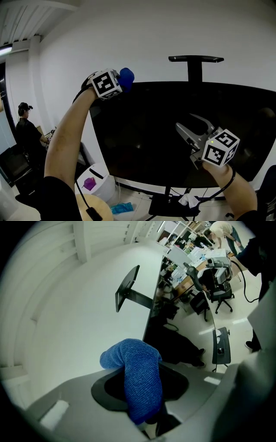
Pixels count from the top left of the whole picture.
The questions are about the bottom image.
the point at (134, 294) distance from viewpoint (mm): 316
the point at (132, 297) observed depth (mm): 309
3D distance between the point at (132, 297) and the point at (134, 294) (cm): 2
